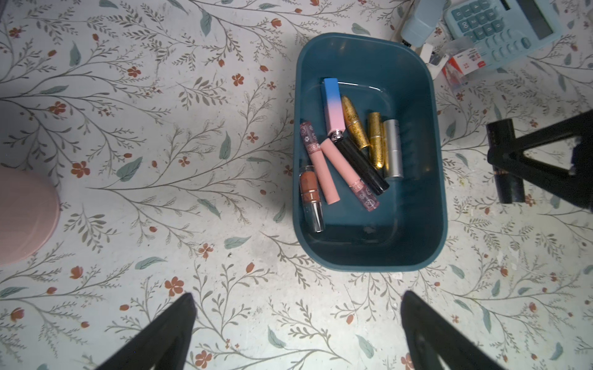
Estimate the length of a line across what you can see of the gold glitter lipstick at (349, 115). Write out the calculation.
Real span ~ 7.5 cm
Endpoints: (341, 95), (363, 148)
Apparent span = sqrt((363 - 341)**2 + (148 - 95)**2) = 57 px
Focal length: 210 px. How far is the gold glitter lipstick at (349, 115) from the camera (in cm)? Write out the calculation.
Distance from the camera = focal length * real span / apparent span = 210 * 7.5 / 57 = 27.6 cm
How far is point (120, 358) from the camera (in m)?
0.061
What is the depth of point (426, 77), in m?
0.246
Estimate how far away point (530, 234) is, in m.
0.306
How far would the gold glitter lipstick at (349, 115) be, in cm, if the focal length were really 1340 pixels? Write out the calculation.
Distance from the camera = focal length * real span / apparent span = 1340 * 7.5 / 57 = 176.3 cm
